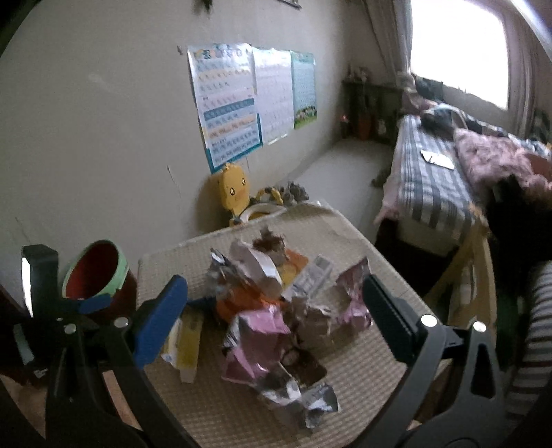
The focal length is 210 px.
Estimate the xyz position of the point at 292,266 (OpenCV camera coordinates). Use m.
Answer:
(0.033, 0.093, 0.388)

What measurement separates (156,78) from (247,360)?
82.3 cm

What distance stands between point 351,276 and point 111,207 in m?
0.738

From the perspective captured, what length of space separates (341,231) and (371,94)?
2378 millimetres

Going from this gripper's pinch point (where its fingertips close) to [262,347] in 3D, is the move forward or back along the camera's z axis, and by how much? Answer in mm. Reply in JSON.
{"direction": "forward", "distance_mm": 104}

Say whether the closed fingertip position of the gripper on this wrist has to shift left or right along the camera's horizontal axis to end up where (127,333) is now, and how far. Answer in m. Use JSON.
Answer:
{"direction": "left", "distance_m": 0.059}

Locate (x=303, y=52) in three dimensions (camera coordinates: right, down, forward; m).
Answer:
(0.210, -1.184, 1.190)

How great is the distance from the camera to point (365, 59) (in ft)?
6.198

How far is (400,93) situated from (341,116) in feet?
2.550

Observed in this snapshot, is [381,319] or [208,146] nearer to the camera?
[381,319]

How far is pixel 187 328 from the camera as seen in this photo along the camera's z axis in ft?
0.989

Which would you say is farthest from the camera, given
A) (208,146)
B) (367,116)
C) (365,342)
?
(367,116)

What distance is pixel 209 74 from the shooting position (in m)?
0.710

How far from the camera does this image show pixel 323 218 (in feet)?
1.768

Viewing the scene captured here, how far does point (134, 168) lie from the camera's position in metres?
0.602

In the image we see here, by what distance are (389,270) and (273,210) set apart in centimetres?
75.2

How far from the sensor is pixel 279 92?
1.131m

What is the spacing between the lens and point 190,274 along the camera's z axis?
16.87 inches

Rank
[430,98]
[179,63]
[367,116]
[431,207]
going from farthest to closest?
[367,116], [430,98], [179,63], [431,207]

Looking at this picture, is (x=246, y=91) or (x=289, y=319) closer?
(x=289, y=319)

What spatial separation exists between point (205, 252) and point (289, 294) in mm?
246

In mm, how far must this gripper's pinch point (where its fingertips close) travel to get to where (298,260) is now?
276

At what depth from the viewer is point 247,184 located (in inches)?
41.21

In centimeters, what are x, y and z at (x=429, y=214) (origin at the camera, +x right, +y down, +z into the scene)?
(42.7, -0.4, 47.3)

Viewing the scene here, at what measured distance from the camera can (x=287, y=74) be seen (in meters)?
1.135

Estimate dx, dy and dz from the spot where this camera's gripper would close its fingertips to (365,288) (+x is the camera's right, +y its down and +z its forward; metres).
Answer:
(0.047, 0.002, -0.028)

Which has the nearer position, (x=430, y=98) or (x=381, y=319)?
(x=381, y=319)
